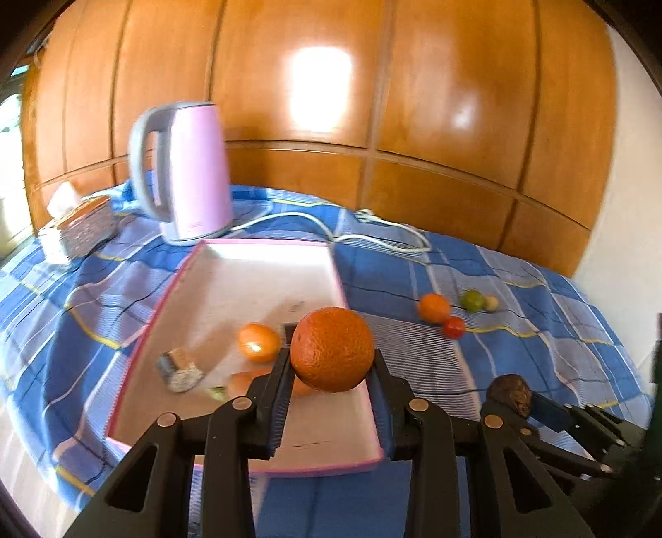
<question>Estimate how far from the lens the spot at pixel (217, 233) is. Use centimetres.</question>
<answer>From the lens, the spot at pixel (217, 233) is about 40.2 cm away.</answer>
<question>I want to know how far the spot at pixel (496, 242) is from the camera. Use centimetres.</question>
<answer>The distance from the camera to the spot at pixel (496, 242) comes out to 55.6 cm.</answer>
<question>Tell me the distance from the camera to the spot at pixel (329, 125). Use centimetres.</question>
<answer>The distance from the camera to the spot at pixel (329, 125) comes out to 45.7 cm.</answer>
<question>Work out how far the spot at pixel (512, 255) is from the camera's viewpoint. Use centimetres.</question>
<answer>The camera is separated from the spot at pixel (512, 255) by 56.5 cm.</answer>
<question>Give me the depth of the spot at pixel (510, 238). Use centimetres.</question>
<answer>The image puts the spot at pixel (510, 238) at a depth of 54.2 cm.</answer>
